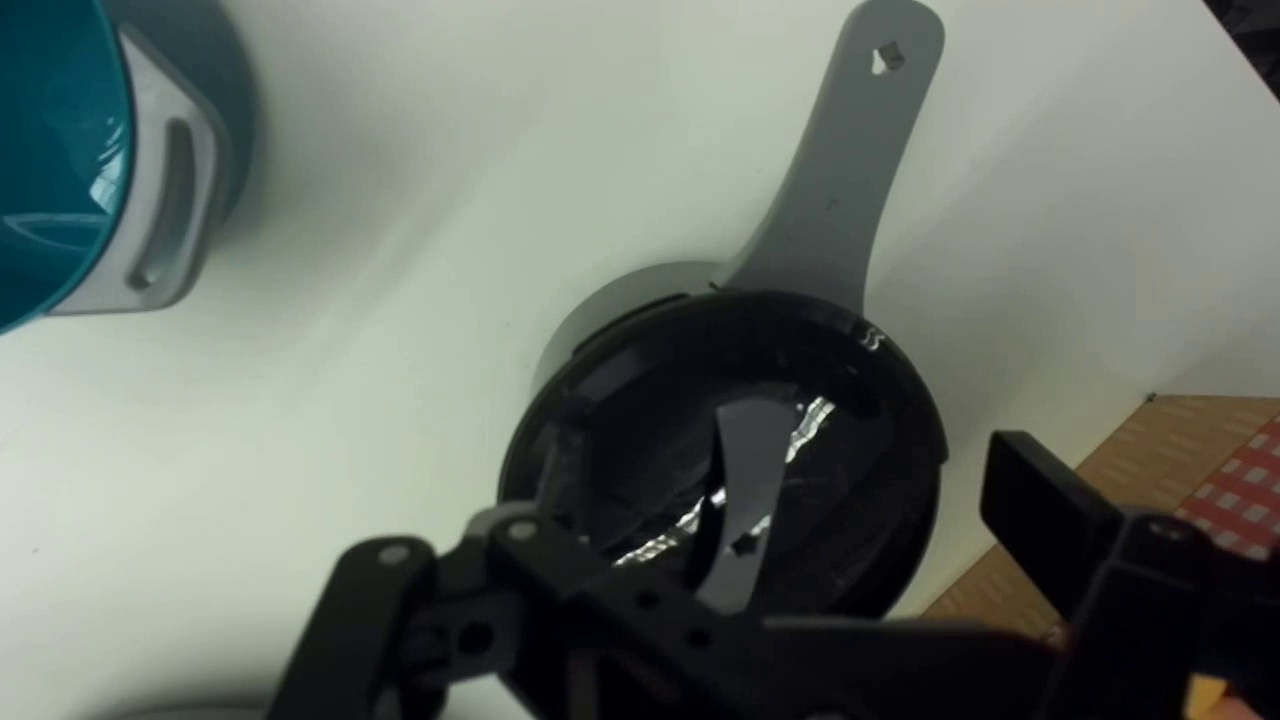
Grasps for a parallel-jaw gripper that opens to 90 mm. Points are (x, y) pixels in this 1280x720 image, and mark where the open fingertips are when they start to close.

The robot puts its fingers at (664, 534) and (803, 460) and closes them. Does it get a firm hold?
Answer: No

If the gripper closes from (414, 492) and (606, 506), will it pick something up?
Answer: No

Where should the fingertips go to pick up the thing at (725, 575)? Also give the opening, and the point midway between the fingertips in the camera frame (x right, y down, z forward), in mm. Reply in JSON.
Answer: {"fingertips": [[635, 497], [832, 512]], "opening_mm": 49, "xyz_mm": [22, 34, 177]}

